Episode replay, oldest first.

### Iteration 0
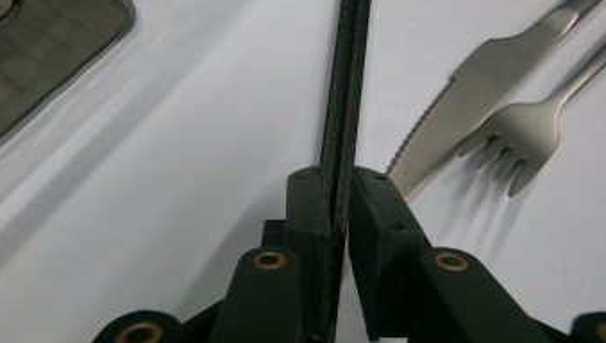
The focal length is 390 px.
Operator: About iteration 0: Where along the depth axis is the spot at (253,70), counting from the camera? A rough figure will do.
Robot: 15 cm.
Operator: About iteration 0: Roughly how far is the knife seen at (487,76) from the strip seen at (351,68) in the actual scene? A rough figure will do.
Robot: 5 cm.

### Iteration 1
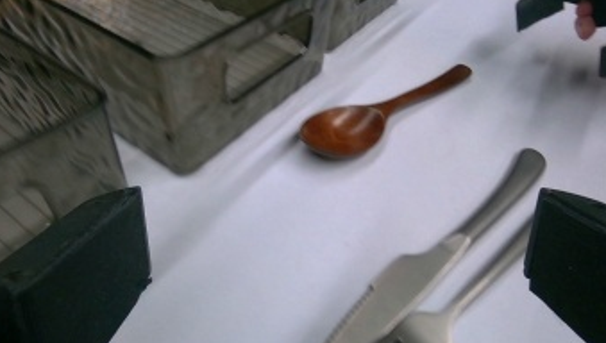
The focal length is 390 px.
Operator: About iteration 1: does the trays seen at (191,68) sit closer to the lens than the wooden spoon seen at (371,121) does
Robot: Yes.
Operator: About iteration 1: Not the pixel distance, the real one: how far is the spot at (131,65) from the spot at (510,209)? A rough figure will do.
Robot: 22 cm.
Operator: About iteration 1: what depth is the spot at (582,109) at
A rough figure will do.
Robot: 31 cm.
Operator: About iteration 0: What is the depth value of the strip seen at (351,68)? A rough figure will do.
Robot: 14 cm.
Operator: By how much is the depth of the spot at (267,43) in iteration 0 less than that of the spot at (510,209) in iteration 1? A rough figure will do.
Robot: 8 cm.
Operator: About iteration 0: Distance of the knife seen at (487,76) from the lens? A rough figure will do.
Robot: 15 cm.
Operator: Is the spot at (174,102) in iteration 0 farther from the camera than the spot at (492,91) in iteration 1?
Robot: No.
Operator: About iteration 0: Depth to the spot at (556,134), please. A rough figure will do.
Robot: 14 cm.
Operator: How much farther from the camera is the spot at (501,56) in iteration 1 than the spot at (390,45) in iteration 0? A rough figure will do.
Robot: 20 cm.
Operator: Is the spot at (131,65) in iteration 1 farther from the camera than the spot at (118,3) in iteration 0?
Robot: Yes.
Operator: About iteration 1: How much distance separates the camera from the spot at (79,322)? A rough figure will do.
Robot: 6 cm.
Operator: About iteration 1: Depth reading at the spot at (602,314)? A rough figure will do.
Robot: 6 cm.
